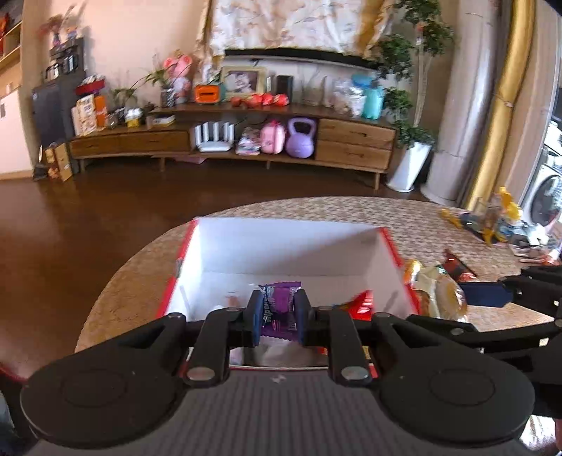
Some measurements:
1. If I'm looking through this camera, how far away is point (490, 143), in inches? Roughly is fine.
49 inches.
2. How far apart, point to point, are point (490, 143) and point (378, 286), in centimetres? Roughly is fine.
166 centimetres.
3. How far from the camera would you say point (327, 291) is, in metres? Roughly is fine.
0.40 metres.
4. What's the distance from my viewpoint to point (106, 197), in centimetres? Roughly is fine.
152 centimetres.
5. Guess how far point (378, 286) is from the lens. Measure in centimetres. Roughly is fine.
37 centimetres.
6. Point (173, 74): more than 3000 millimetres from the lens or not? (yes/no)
No.
